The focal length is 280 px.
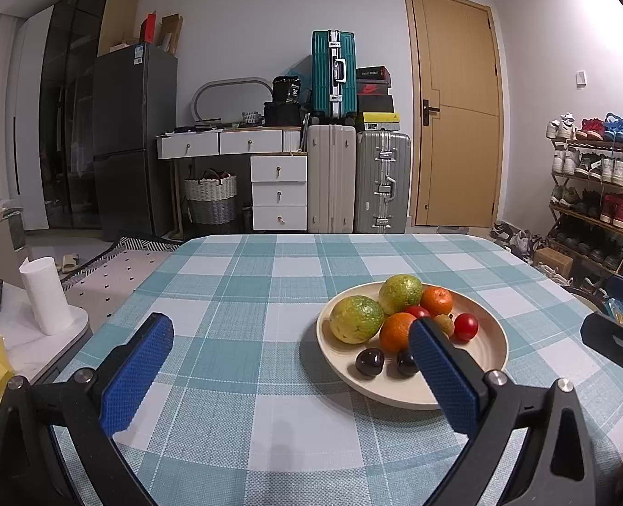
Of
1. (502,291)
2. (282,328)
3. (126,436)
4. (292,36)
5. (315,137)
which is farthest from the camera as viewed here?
(292,36)

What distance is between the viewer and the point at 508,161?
204.9 cm

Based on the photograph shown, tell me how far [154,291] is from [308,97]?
1.704 meters

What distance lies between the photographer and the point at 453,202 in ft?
7.307

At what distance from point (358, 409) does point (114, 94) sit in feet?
7.085

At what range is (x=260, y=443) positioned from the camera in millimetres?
164

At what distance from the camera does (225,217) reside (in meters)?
1.751

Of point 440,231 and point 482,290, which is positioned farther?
point 440,231

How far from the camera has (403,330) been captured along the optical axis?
240 millimetres

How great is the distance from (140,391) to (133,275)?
5.021 feet

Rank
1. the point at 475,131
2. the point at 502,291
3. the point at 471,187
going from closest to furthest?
the point at 502,291, the point at 475,131, the point at 471,187

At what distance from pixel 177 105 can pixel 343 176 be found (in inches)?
58.11

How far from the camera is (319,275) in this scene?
0.422 m

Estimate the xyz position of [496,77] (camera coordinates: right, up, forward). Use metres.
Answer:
(1.730, 1.532, 1.779)

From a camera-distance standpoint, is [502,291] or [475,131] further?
[475,131]

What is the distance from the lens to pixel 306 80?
1.613 meters

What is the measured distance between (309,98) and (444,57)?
130.5 cm

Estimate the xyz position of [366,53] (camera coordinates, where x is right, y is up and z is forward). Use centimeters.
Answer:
(46.1, 152.5, 176.1)

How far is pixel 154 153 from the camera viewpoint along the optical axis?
1607mm

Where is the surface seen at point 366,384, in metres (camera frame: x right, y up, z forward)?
(0.048, -0.112, 0.218)

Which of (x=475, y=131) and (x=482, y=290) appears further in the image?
(x=475, y=131)

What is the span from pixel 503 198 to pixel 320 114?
1878 mm

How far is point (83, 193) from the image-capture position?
5.591 ft
